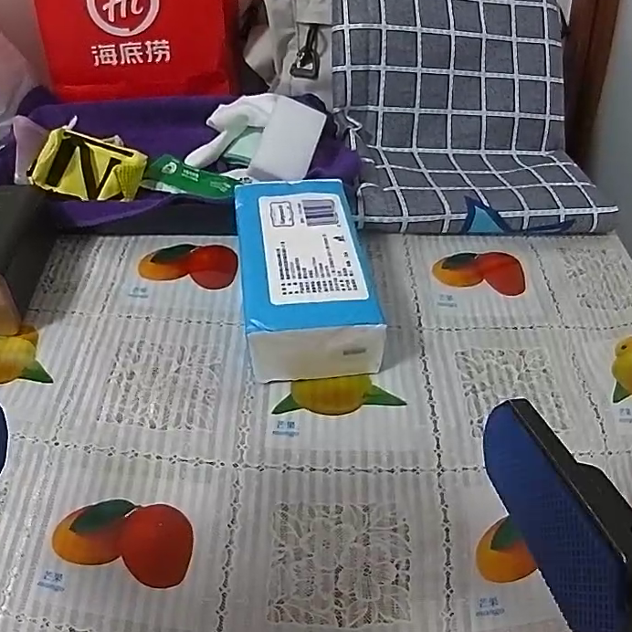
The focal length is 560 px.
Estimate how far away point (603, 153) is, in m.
0.684
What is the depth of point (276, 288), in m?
0.365
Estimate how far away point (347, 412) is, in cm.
35.2
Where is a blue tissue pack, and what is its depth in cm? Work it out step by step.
Location: (313, 316)
Edge pixels: (240, 284), (371, 273)
Size in pixels = √((371 − 240)² + (284 − 273)²) = 131 px
Real size ≈ 8.8 cm
Distance = focal length × real size / size in pixels = 560 × 8.8 / 131 = 37.6 cm
